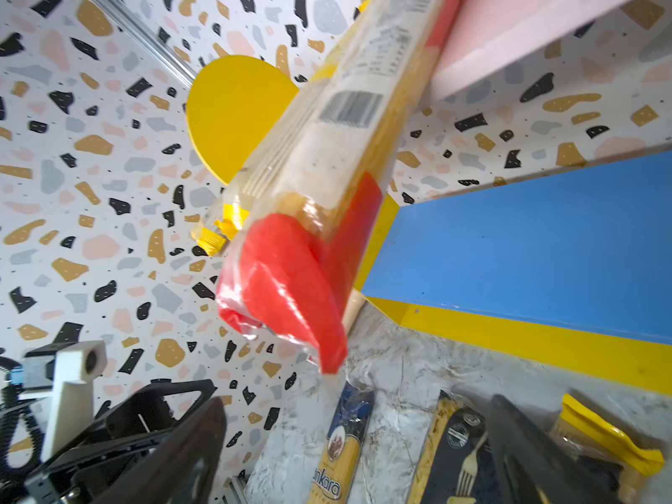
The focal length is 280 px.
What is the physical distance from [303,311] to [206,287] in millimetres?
740

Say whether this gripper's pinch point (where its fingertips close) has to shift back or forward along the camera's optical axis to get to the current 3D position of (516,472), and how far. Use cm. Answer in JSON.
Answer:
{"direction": "back", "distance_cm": 1.7}

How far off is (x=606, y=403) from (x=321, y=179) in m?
0.431

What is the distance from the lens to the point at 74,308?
62.7 centimetres

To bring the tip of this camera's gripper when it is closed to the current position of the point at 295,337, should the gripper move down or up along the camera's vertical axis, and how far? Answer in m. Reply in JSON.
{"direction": "up", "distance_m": 0.022}

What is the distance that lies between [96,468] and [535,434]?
310mm

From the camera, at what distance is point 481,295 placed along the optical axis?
1.137 ft

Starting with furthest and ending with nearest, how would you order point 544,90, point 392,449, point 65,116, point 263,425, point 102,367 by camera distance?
1. point 263,425
2. point 65,116
3. point 392,449
4. point 544,90
5. point 102,367

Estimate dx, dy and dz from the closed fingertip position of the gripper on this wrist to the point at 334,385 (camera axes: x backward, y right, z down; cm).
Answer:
(-56.8, -0.7, 24.1)

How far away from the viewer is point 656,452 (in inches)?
10.12

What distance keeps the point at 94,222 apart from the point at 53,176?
10.5cm

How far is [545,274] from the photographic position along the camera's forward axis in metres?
0.300

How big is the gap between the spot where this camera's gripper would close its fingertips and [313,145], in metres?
0.094

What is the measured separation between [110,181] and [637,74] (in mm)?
943

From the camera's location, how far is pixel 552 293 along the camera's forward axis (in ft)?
0.932

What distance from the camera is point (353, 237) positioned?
11.0cm

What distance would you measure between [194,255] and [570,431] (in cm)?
78.8

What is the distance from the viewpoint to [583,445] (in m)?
0.281

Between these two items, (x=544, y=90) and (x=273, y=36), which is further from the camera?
(x=273, y=36)

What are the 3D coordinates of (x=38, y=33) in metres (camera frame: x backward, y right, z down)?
(-0.608, -0.593, -0.411)

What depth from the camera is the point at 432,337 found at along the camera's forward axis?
53.6cm

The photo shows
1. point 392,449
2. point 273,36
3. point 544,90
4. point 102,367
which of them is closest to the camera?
point 102,367

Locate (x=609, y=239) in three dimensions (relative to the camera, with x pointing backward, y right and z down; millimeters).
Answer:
(-271, 282, -12)

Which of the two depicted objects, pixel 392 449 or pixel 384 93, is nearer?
pixel 384 93

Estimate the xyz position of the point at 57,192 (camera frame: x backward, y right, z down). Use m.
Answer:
(-0.623, -0.569, -0.114)

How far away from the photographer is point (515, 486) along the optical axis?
3.02 inches

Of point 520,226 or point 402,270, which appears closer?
point 520,226
